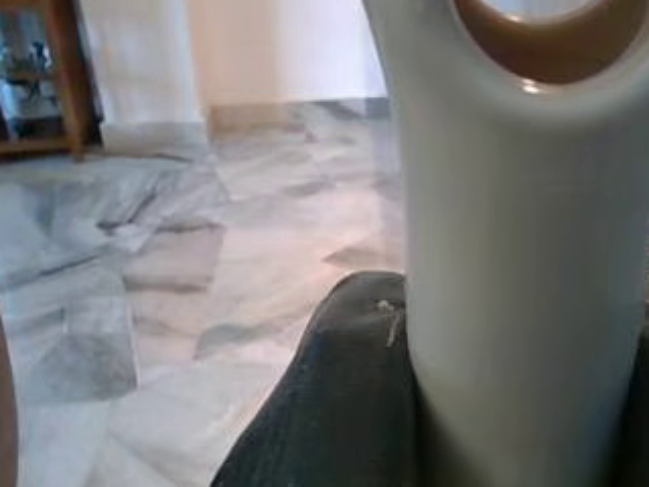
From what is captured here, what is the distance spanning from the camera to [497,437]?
6.8 cm

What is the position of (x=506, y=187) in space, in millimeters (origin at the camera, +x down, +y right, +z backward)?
(-4, 13, -58)

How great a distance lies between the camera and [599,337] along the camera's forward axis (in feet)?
0.208

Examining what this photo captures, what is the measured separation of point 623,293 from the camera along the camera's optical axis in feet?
0.205

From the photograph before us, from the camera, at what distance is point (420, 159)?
2.44 inches

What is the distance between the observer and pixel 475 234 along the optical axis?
0.200 feet

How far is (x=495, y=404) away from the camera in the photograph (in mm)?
67

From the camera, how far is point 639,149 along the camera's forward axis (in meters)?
0.057

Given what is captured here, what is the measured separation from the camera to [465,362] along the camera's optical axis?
0.066 metres

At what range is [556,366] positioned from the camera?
0.209 feet
